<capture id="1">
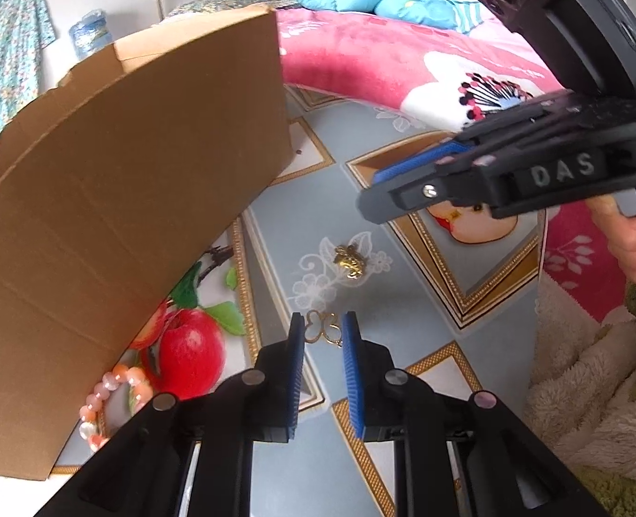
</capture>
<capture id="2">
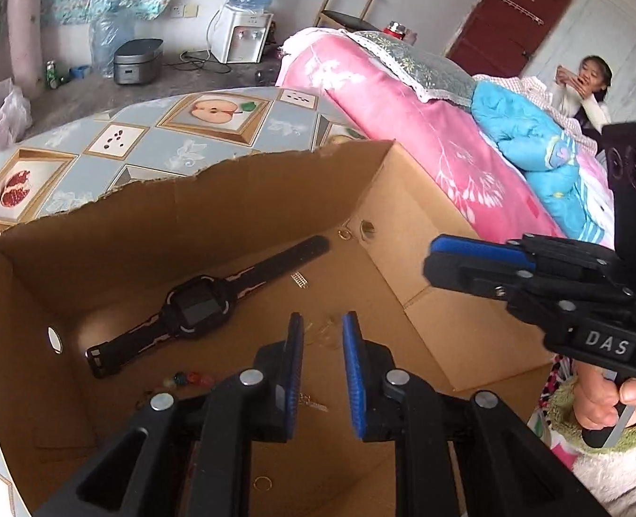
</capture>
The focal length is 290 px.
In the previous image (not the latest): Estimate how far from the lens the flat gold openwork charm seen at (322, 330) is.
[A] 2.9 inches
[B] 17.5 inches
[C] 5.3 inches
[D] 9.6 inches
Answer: C
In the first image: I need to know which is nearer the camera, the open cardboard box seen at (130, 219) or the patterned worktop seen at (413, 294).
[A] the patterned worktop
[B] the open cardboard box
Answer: B
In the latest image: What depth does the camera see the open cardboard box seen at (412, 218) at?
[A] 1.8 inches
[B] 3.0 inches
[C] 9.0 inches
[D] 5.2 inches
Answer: C
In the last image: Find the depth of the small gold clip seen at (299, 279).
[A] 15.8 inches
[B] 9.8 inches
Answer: B
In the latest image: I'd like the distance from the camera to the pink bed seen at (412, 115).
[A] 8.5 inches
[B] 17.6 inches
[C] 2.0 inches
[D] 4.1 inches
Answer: B
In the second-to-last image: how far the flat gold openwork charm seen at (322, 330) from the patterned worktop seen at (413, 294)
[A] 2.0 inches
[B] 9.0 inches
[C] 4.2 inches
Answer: A
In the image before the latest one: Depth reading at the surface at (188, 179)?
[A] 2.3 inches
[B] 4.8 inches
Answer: B
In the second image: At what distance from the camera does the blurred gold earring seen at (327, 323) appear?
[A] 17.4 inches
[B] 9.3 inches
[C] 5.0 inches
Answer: B
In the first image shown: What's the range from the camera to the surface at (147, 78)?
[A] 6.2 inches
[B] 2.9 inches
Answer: B
